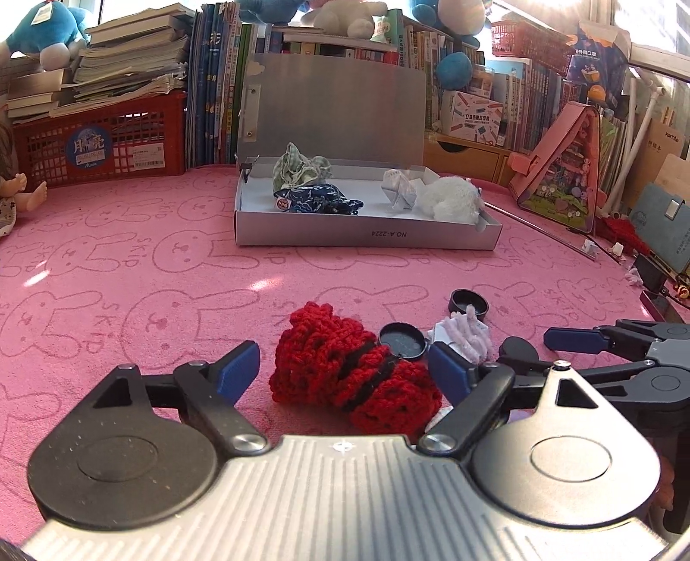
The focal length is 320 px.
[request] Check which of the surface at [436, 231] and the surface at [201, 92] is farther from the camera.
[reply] surface at [201, 92]
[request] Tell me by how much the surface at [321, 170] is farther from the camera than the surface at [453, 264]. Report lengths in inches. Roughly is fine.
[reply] 4
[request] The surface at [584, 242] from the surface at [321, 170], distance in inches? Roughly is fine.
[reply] 19
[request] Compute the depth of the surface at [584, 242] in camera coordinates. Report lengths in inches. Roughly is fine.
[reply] 18
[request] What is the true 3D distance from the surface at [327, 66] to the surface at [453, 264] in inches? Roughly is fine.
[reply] 16
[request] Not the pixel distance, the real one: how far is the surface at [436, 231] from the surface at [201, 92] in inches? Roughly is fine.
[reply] 17
